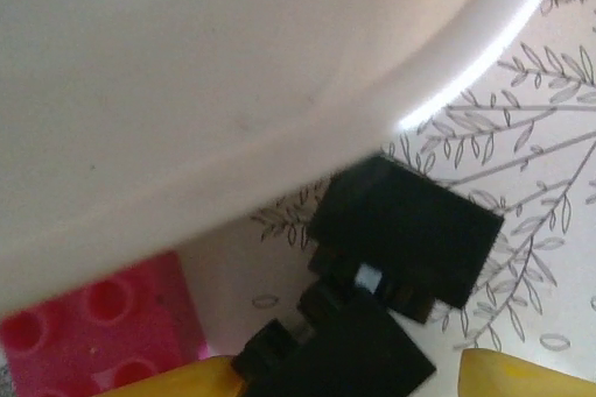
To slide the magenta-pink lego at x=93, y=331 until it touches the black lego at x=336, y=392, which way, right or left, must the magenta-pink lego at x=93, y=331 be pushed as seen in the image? right
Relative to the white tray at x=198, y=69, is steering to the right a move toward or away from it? away from
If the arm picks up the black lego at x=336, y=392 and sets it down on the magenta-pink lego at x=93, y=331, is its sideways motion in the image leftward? yes
